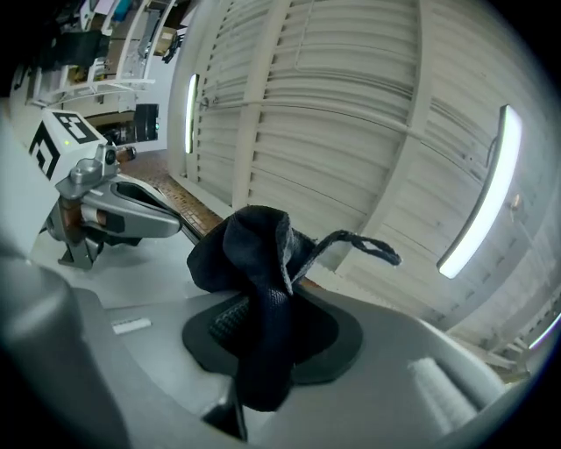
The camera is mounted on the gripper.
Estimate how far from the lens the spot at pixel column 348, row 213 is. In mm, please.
From the viewpoint of this photo, the spot at pixel column 348, row 213 is 1049 mm away.

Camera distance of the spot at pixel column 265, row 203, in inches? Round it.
The spot at pixel column 265, row 203 is at a depth of 61 in.

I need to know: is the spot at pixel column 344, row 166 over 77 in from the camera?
no

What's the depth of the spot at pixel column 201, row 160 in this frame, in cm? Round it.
From the lens, the spot at pixel column 201, row 160 is about 207 cm away.

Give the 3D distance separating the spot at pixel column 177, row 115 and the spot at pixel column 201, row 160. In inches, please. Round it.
The straight-line distance between the spot at pixel column 177, row 115 and the spot at pixel column 201, row 160 is 39 in.

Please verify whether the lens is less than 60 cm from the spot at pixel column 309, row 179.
no

